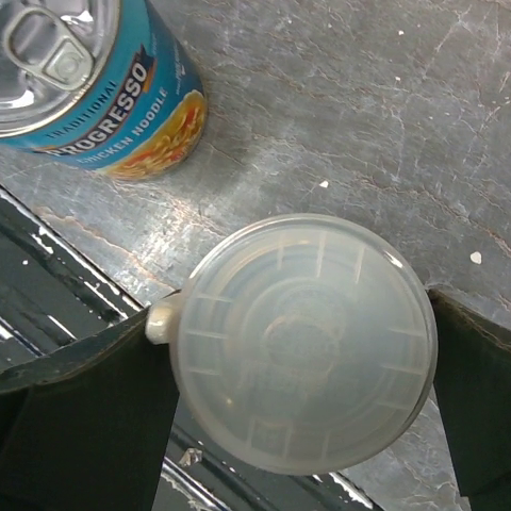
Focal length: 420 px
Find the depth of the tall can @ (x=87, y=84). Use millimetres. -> 132 mm
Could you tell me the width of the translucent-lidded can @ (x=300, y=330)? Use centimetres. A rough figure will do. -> 6 cm
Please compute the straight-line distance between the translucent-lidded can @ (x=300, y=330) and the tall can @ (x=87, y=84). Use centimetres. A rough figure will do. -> 11 cm
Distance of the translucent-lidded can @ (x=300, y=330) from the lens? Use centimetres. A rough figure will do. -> 10 cm
